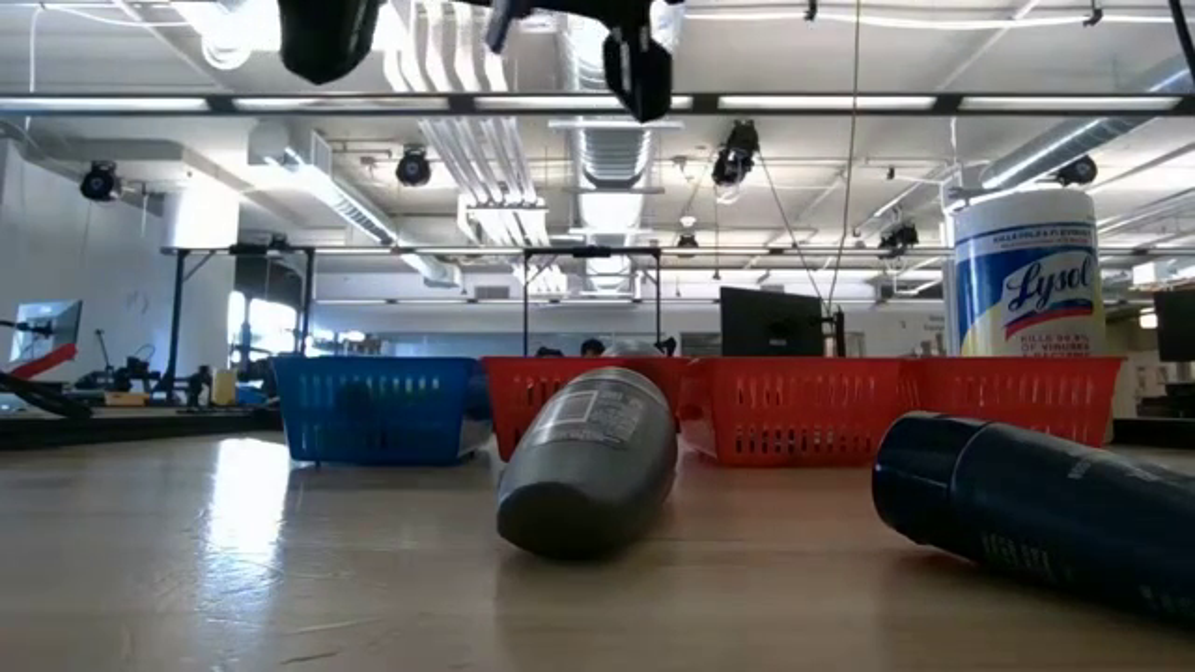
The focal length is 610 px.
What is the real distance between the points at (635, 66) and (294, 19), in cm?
19.6
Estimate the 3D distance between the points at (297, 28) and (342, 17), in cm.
2.9
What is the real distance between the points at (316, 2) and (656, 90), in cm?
19.2
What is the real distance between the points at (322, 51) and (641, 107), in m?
0.181
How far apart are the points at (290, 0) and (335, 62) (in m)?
0.039
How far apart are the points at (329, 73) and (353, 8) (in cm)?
5.6
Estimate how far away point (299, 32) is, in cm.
30.4
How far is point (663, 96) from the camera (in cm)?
38.0
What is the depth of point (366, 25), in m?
0.353
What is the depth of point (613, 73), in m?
0.417
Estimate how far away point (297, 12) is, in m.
0.298
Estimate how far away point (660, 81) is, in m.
0.372
